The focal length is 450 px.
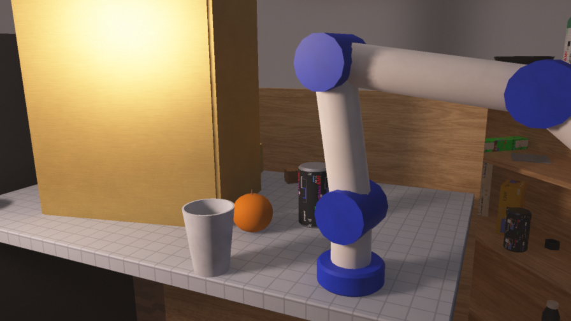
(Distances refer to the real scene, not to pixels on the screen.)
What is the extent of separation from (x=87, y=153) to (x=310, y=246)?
19.47 inches

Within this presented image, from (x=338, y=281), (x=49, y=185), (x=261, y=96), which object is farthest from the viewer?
(x=261, y=96)

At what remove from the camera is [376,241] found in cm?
83.6

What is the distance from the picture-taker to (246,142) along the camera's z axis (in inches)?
40.17

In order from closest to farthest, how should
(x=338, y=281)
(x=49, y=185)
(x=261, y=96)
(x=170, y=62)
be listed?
1. (x=338, y=281)
2. (x=170, y=62)
3. (x=49, y=185)
4. (x=261, y=96)

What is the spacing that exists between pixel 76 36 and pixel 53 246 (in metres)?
0.403

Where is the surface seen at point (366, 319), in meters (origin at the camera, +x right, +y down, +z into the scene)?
(0.107, 0.212, 0.602)

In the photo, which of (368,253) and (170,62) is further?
(170,62)

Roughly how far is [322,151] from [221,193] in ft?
1.770

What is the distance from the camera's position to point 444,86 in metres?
0.564

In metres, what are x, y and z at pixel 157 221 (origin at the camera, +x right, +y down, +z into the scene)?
(-0.263, 0.126, 0.928)

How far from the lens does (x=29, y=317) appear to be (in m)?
1.325

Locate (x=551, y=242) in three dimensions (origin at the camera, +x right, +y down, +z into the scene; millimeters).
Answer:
(815, 251, 1385)

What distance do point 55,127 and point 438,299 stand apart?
0.797 metres

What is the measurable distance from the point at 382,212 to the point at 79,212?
0.659 meters

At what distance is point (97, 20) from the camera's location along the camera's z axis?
855 mm

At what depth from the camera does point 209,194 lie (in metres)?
0.884

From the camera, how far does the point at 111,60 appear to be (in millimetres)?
868

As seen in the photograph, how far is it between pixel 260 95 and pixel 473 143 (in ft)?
2.077

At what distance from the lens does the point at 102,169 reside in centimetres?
92.9

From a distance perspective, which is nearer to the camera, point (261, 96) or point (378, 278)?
point (378, 278)

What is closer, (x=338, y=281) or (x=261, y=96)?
(x=338, y=281)

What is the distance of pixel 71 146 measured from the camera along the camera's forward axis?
93.4cm
